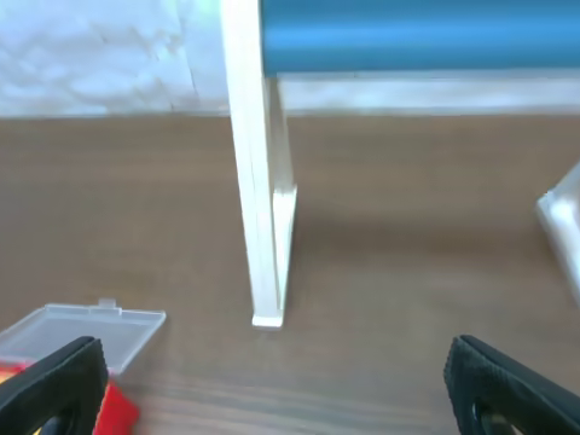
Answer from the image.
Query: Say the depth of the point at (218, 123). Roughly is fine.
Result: Approx. 56 cm
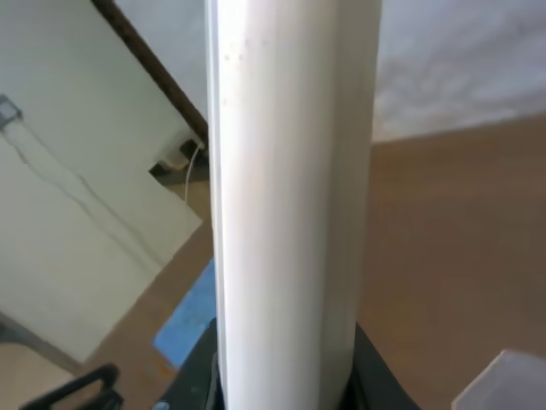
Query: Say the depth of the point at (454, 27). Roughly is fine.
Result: Approx. 45 cm
